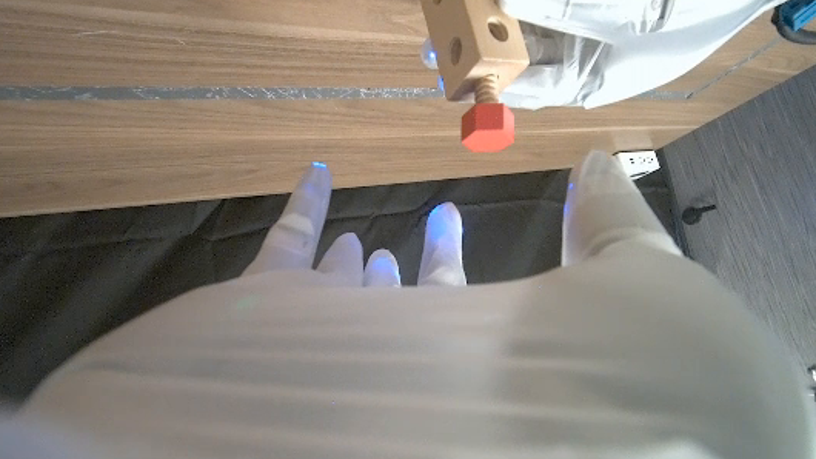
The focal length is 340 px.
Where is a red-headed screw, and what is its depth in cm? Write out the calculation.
Location: (485, 123)
Endpoints: (467, 113), (511, 113)
Apparent size = 511 - 467 = 44 px
Real size: about 2.1 cm
Depth = focal length * real size / apparent size = 340 * 2.1 / 44 = 16.2 cm
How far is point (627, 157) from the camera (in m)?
0.82
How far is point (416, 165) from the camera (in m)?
0.62
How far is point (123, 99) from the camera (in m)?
0.32
